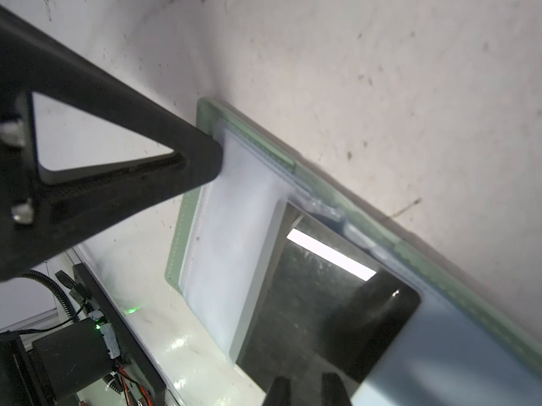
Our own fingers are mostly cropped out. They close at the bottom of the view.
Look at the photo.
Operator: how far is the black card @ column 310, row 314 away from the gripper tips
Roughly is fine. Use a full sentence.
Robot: The Euclidean distance from the gripper fingertips to the black card @ column 310, row 314 is 3 cm.
